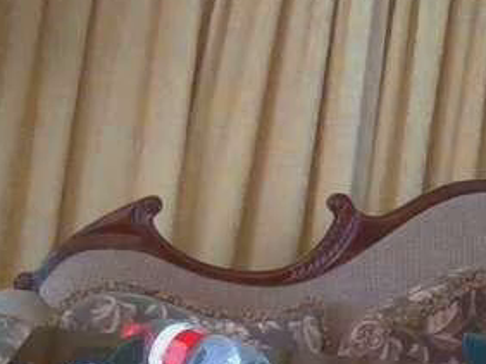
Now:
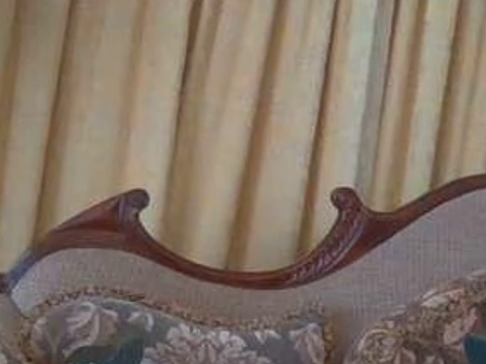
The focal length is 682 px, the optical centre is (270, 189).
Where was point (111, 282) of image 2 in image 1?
[129, 278]
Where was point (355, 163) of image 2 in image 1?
[351, 171]
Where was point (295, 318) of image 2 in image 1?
[294, 311]
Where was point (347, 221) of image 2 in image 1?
[342, 224]
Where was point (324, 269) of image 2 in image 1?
[322, 268]
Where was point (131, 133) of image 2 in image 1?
[145, 145]
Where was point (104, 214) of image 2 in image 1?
[121, 219]
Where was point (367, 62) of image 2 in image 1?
[362, 78]
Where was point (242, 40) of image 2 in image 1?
[246, 59]
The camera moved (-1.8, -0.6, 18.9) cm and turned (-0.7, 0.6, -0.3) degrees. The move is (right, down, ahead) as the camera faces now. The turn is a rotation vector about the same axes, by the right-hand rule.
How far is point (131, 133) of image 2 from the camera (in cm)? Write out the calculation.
In image 1: (145, 145)
Lens distortion: small
Without the rotation = (145, 145) rotated by (0.7, -0.6, 0.3) degrees = (138, 136)
Parallax in x = 138 - 131 = 7 px, too small to triangulate
Estimated depth ~ 226.6 cm
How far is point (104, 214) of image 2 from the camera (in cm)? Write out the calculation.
In image 1: (121, 219)
Lens distortion: small
Without the rotation = (121, 219) rotated by (0.7, -0.6, 0.3) degrees = (113, 210)
Parallax in x = 113 - 104 = 9 px, too small to triangulate
Estimated depth ~ 172.2 cm
